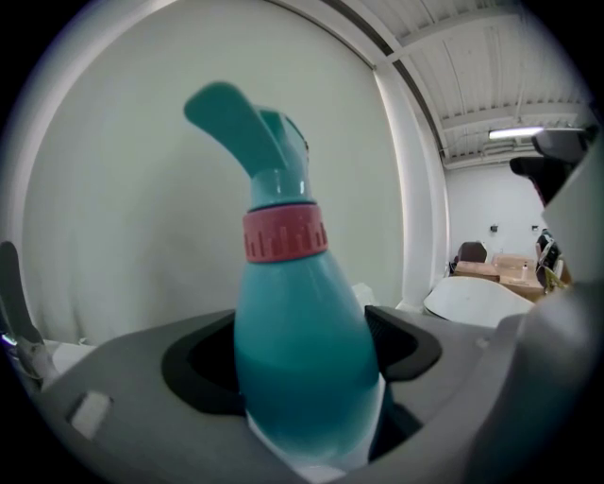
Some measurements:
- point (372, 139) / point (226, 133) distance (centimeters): 74.9
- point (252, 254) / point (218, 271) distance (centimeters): 20.9
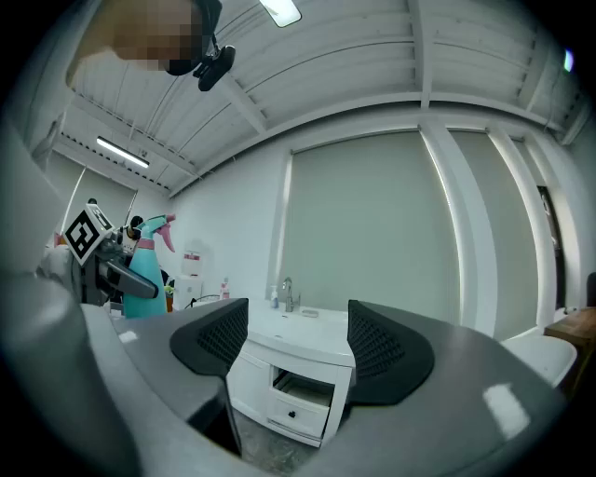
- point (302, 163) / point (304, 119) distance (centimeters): 51.8
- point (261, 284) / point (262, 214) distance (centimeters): 67.8
